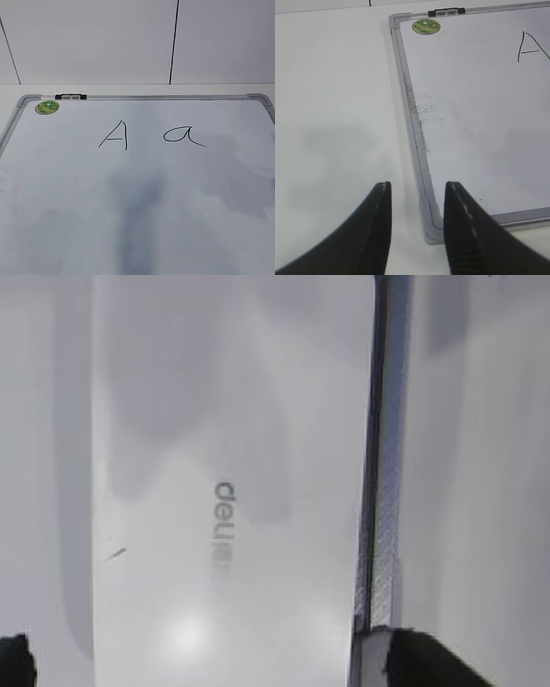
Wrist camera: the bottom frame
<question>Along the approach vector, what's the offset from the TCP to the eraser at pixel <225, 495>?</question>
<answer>I'd say 50 mm.</answer>
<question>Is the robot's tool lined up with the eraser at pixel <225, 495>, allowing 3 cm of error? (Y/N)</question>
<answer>Y</answer>
